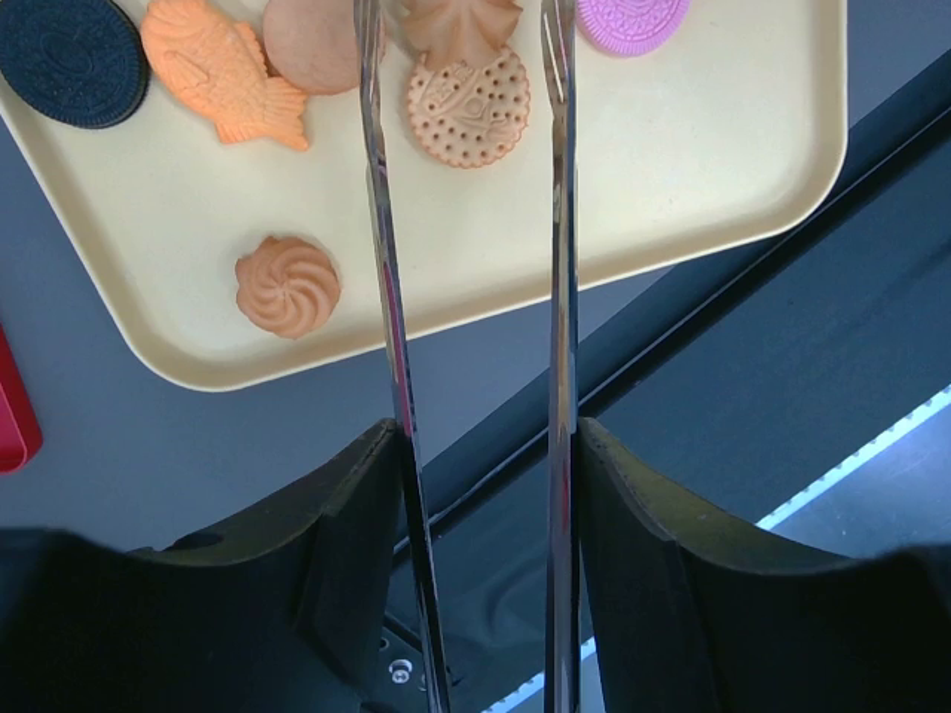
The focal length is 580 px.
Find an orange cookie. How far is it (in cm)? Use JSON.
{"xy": [467, 112], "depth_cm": 21.7}
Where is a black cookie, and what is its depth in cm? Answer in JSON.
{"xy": [75, 63], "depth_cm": 19.7}
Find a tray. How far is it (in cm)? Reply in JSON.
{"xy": [711, 137], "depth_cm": 24.2}
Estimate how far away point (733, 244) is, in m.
0.25
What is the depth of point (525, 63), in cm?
22.3
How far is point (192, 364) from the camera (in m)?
0.25
